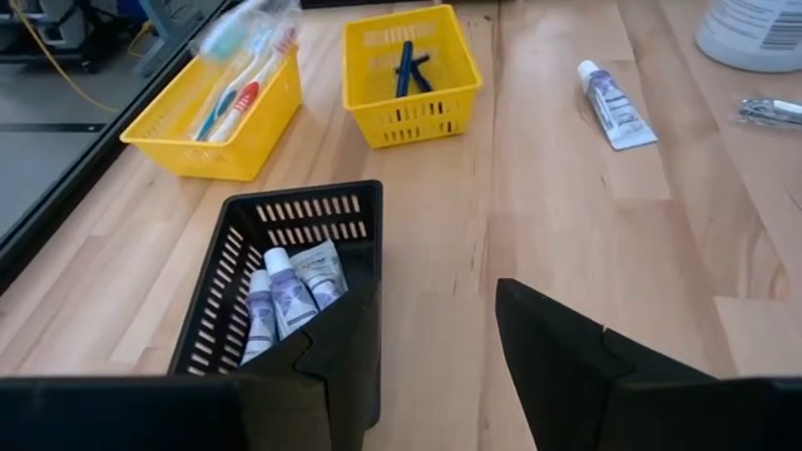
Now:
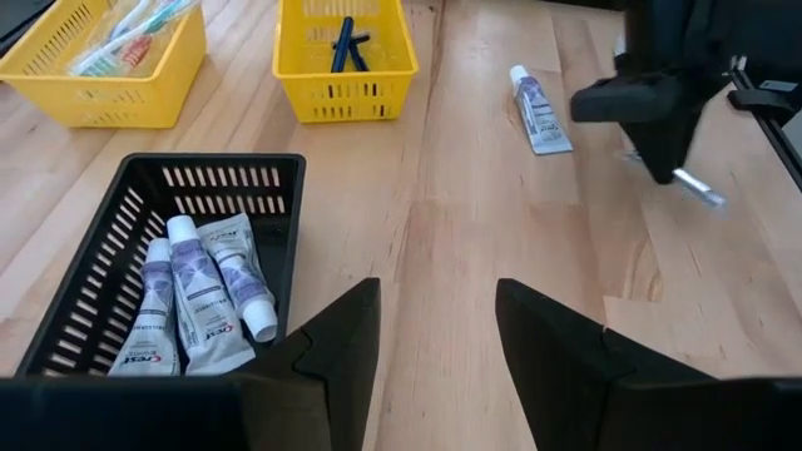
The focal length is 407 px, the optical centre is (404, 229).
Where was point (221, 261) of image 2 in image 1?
[313, 287]
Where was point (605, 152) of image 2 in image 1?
[697, 138]
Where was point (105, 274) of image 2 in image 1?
[218, 306]
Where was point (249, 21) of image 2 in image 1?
[317, 60]
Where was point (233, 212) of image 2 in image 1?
[320, 240]
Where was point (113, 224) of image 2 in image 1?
[220, 261]
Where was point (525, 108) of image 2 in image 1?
[598, 103]
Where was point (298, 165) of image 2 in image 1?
[376, 190]
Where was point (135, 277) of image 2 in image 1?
[242, 307]
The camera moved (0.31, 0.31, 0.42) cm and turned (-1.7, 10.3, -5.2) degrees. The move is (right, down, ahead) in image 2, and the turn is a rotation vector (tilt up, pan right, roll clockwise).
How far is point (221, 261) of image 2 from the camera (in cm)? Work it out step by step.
Match in image 1: (313, 287)
Lens distortion: small
With the camera's turn undone = (313, 287) rotated by (1.7, -10.3, 5.2) degrees = (228, 265)
Shift in x = 228 - 221 = 7 px, too small to triangulate
Estimated depth ~ 24.5 cm
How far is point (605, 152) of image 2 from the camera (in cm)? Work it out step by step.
Match in image 1: (697, 138)
Lens distortion: small
With the camera's turn undone = (697, 138) rotated by (1.7, -10.3, 5.2) degrees = (606, 157)
Shift in y = 157 - 152 = 5 px, too small to triangulate
Estimated depth ~ 36.4 cm
